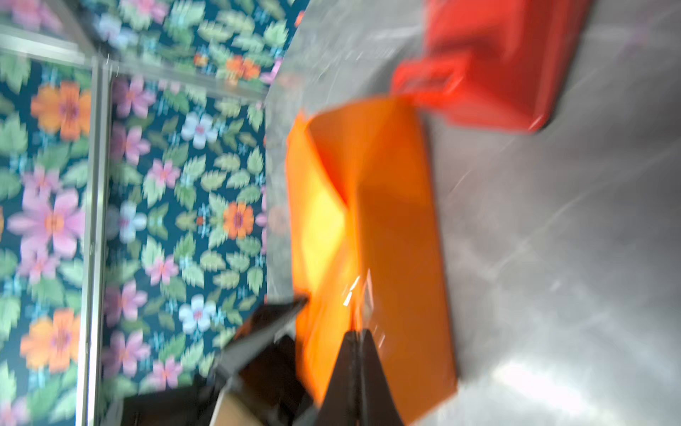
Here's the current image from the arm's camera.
what is distance of the paper @ column 390, row 228 to the camera
[mm] Roughly is fine. Leave out the unit. Answer: 159
what is distance of the red tape dispenser @ column 490, row 66 to the camera
[mm] Roughly is fine. Leave out the unit. Answer: 99
what is distance of point column 278, row 177 to the camera
[mm] Roughly is fine. Leave out the unit. Answer: 618
what is distance of point column 198, row 356 to the camera
[mm] Roughly is fine. Leave out the unit. Answer: 691
what is distance of point column 109, row 120 to the camera
[mm] Roughly is fine. Leave out the unit. Answer: 605
what is distance of point column 497, row 117 to the camera
[mm] Roughly is fine. Leave out the unit. Answer: 119
Which sits further from the lens, point column 510, row 141 or point column 261, row 116? Answer: point column 261, row 116
